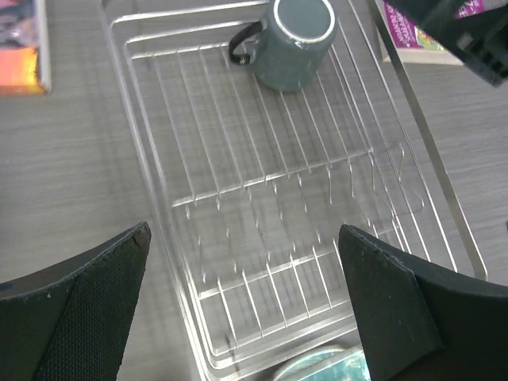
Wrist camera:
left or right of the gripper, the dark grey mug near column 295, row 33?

right

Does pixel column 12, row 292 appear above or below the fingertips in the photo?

below

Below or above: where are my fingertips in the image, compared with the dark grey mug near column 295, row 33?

below

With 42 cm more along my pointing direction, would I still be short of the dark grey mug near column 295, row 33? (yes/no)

no

